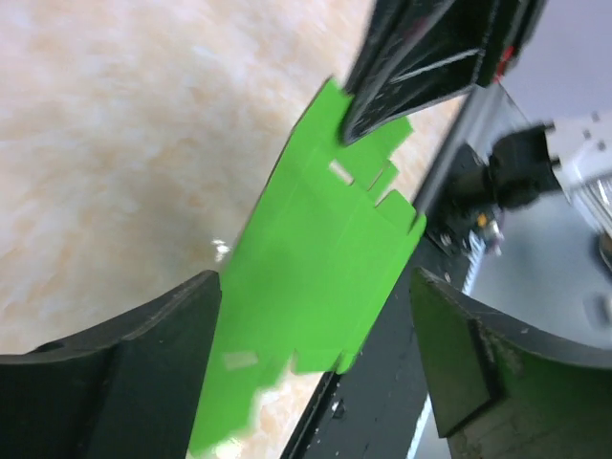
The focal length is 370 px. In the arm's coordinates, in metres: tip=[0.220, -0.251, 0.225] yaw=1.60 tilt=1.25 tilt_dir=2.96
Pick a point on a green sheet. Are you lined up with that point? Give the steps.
Green sheet: pixel (321, 253)
Spot straight below the gripper: (256, 296)
Error right in the picture ≈ 0.040 m
Error up in the picture ≈ 0.028 m
Picture right, in the arm's axes = (cos(yaw), sin(yaw)) = (cos(1.60), sin(1.60)) = (-0.029, 1.000)
Picture up, in the arm's axes = (-sin(yaw), cos(yaw)) = (-1.000, -0.029)
Move = error right × picture right + error up × picture up = 0.040 × (-0.029, 1.000) + 0.028 × (-1.000, -0.029) = (-0.029, 0.039) m
New position = tip + move = (0.220, -0.251) + (-0.029, 0.039) = (0.191, -0.212) m
Length of the move = √((-0.029)² + 0.039²) = 0.049 m
Lined up (within 0.02 m)? 0.049 ≥ 0.02, so no
